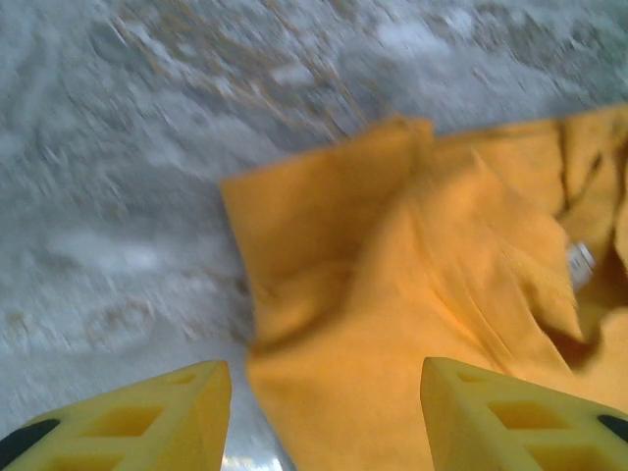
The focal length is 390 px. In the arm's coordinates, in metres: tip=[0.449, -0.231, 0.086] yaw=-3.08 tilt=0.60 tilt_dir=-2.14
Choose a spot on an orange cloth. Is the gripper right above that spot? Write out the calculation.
Orange cloth: at (412, 294)
Going straight down, the gripper lands at: (283, 345)
Error right in the image ≈ 0.039 m
Error up in the image ≈ 0.017 m
Image right, in the arm's axes = (cos(yaw), sin(yaw)) = (cos(-3.08), sin(-3.08)) = (-0.998, -0.062)
Image up, in the arm's axes = (-sin(yaw), cos(yaw)) = (0.062, -0.998)
Move = error right * image right + error up * image up = 0.039 * (-0.998, -0.062) + 0.017 * (0.062, -0.998) = (-0.038, -0.019) m
New position = tip + move = (0.449, -0.231) + (-0.038, -0.019) = (0.411, -0.250) m
Length of the move = sqrt((-0.038)^2 + (-0.019)^2) = 0.042 m
Lined up (within 0.02 m)? 0.042 >= 0.02, so no
